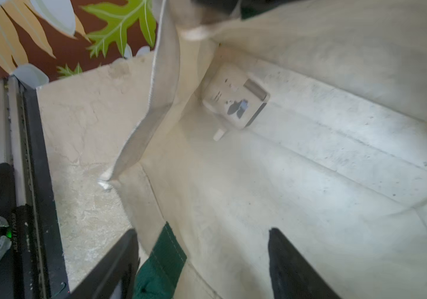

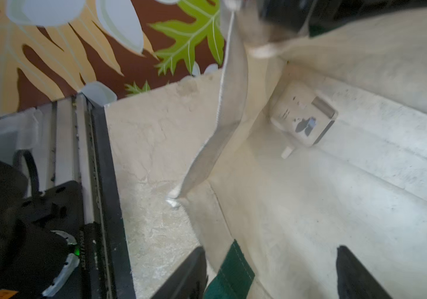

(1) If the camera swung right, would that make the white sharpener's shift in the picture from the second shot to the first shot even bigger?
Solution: yes
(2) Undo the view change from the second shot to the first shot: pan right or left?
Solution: left
